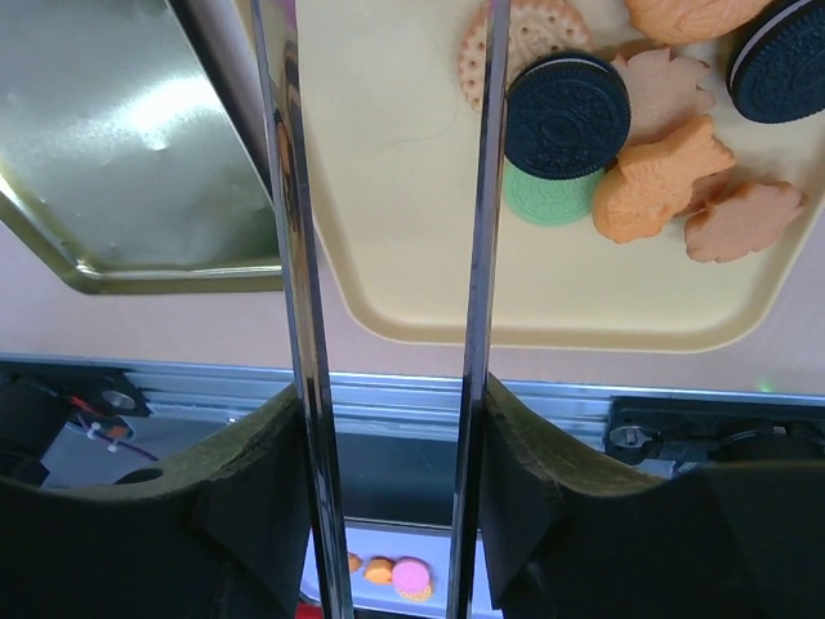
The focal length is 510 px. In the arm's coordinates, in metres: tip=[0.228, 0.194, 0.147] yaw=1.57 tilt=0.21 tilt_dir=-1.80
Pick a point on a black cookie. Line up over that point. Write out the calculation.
Black cookie: at (569, 102)
Spot straight below the gripper: (455, 163)
Error right in the image ≈ 0.041 m
Error up in the image ≈ 0.043 m
Image right, in the arm's axes = (cos(yaw), sin(yaw)) = (cos(1.57), sin(1.57)) = (0.001, 1.000)
Image up, in the arm's axes = (-sin(yaw), cos(yaw)) = (-1.000, 0.001)
Move = error right · image right + error up · image up = 0.041 · (0.001, 1.000) + 0.043 · (-1.000, 0.001) = (-0.043, 0.041) m
Target = tip + move = (0.228, 0.194) + (-0.043, 0.041) = (0.185, 0.235) m
Distance to move = √((-0.043)² + 0.041²) = 0.059 m
Lined up before the move (within 0.02 m)? 0.059 ≥ 0.02, so no
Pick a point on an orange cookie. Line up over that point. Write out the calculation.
Orange cookie: at (743, 225)
Spot straight below the gripper: (455, 163)
Error right in the image ≈ 0.122 m
Error up in the image ≈ -0.008 m
Image right, in the arm's axes = (cos(yaw), sin(yaw)) = (cos(1.57), sin(1.57)) = (0.001, 1.000)
Image up, in the arm's axes = (-sin(yaw), cos(yaw)) = (-1.000, 0.001)
Move = error right · image right + error up · image up = 0.122 · (0.001, 1.000) + (-0.008) · (-1.000, 0.001) = (0.008, 0.122) m
Target = tip + move = (0.228, 0.194) + (0.008, 0.122) = (0.236, 0.316) m
Distance to move = √(0.008² + 0.122²) = 0.122 m
Lined up before the move (within 0.02 m)? 0.122 ≥ 0.02, so no
